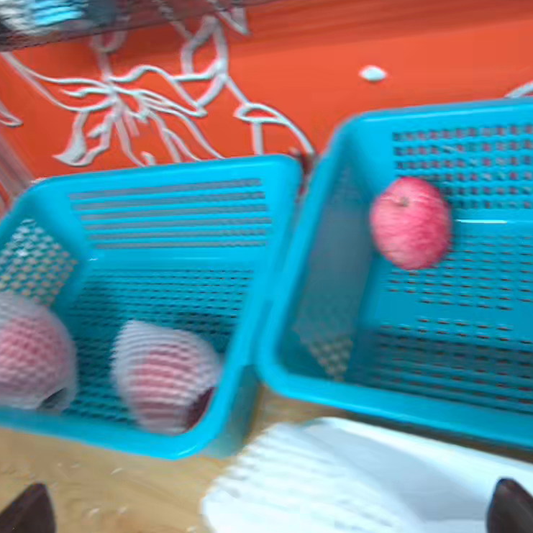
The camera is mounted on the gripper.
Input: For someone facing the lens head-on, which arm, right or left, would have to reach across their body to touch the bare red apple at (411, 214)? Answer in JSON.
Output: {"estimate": "right"}
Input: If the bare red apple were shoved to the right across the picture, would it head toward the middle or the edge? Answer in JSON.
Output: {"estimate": "the edge"}
